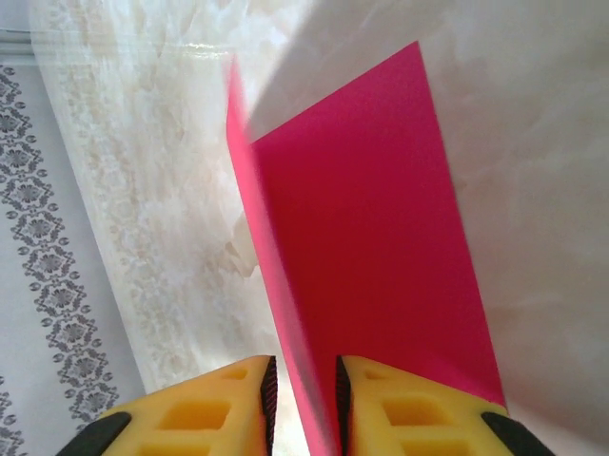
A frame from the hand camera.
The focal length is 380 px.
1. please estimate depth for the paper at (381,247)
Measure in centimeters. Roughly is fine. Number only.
11
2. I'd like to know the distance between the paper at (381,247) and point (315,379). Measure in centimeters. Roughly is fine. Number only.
8
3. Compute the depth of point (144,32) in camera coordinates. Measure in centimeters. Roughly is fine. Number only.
21
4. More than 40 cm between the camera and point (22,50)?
yes
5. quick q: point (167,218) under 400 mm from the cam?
yes
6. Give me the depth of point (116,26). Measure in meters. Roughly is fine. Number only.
0.24
